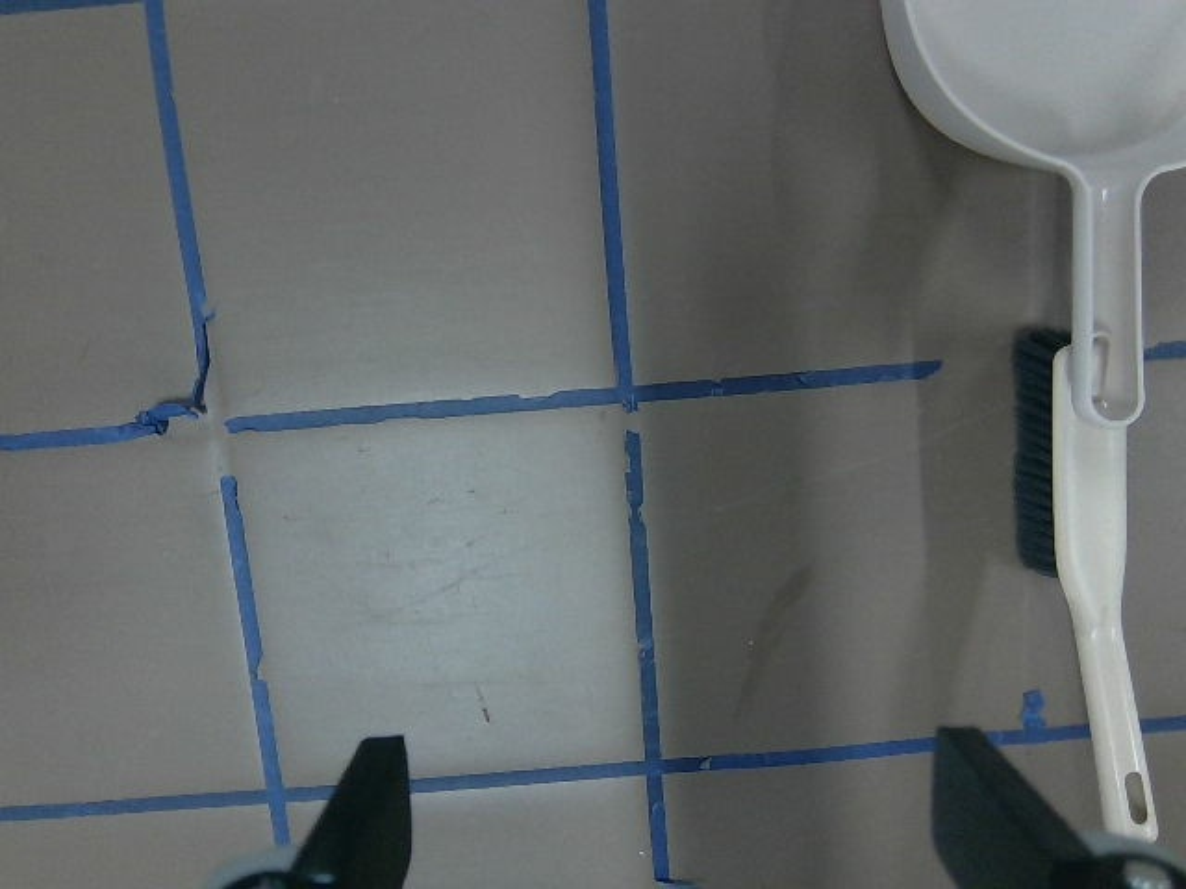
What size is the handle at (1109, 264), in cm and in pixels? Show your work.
Actual size ≈ 12.3 cm
Endpoints: (1109, 176), (1109, 425)
Size in pixels = 425 − 176 = 249 px
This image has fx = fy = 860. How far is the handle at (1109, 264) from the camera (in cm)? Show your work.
Depth = focal length × actual size ÷ size in pixels = 860 × 12.3 ÷ 249 = 42.5 cm
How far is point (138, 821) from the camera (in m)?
0.548
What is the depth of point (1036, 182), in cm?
48.6
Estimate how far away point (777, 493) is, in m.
0.515
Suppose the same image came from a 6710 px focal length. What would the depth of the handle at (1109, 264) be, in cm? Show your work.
Depth = focal length × actual size ÷ size in pixels = 6710 × 12.3 ÷ 249 = 331.5 cm
